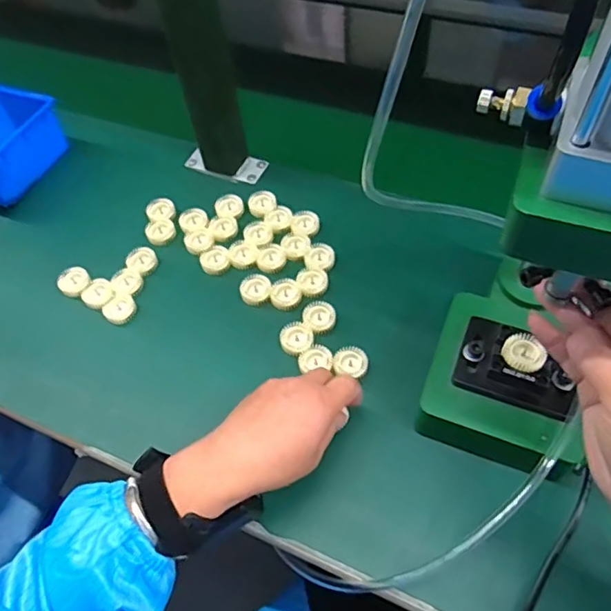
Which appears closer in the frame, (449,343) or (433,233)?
(449,343)

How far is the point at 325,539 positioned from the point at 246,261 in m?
0.288

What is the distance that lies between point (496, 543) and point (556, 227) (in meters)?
0.288

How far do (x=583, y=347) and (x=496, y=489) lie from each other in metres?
0.158

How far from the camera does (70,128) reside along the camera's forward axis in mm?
733

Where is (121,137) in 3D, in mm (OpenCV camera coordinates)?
(-255, -233, 752)

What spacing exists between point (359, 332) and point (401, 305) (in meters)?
0.051

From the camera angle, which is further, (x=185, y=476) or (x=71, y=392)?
(x=71, y=392)

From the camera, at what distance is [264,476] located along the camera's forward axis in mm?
380

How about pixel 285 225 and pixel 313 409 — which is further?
pixel 285 225

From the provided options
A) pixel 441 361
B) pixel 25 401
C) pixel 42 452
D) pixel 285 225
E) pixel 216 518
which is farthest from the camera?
pixel 42 452

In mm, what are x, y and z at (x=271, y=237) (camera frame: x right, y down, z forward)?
(-38, -75, 598)

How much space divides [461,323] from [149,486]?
0.282 m

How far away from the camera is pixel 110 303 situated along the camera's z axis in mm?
554

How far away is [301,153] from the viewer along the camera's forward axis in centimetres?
67.6

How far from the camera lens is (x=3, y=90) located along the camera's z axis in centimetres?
68.2

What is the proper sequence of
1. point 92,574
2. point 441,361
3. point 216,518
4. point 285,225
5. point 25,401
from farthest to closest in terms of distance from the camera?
1. point 285,225
2. point 25,401
3. point 441,361
4. point 216,518
5. point 92,574

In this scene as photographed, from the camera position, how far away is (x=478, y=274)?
21.16 inches

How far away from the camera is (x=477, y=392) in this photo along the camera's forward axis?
43.1 centimetres

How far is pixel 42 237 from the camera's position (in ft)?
2.062

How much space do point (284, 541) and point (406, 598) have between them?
0.326 feet

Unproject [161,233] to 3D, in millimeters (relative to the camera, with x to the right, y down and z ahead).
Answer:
(-162, -81, 610)

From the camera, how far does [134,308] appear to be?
1.830 feet
